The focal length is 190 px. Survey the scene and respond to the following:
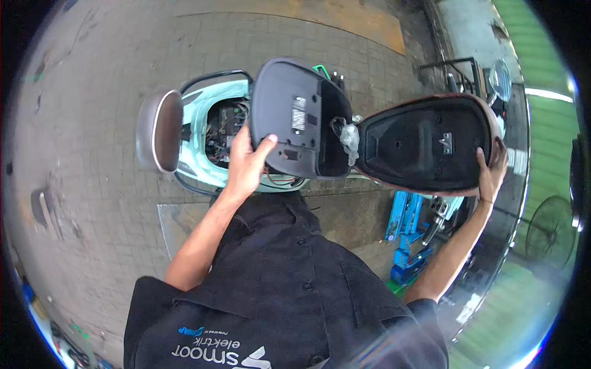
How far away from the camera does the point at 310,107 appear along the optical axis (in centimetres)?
40.4

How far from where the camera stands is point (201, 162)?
0.587 meters

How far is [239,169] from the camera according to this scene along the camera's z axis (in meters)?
0.291

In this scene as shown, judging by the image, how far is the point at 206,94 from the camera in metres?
0.567

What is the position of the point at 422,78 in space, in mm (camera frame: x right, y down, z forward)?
(1518, -1242, 1619)

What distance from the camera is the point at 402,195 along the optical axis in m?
1.637

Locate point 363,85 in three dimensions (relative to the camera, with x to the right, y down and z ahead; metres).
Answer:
(0.603, -0.853, 1.442)

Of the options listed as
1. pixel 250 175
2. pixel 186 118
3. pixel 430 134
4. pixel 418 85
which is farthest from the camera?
pixel 418 85

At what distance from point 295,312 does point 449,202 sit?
0.650 metres

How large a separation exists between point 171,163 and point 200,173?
24.9 cm

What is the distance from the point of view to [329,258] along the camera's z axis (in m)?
0.286

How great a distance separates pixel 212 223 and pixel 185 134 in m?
0.439

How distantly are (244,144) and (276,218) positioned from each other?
196 millimetres

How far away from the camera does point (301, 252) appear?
289 mm

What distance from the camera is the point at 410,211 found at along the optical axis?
1833 millimetres

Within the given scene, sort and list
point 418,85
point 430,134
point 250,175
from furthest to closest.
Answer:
point 418,85, point 430,134, point 250,175

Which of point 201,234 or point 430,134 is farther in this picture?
point 430,134

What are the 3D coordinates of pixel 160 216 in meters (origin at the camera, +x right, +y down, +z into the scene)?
(-1.011, 0.252, 1.166)

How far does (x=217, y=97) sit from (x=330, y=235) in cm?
147.3

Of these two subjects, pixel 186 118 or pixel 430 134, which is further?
pixel 186 118

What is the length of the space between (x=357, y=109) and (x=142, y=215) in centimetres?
195.2

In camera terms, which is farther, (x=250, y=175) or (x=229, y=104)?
(x=229, y=104)

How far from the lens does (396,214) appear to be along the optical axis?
1.653 meters
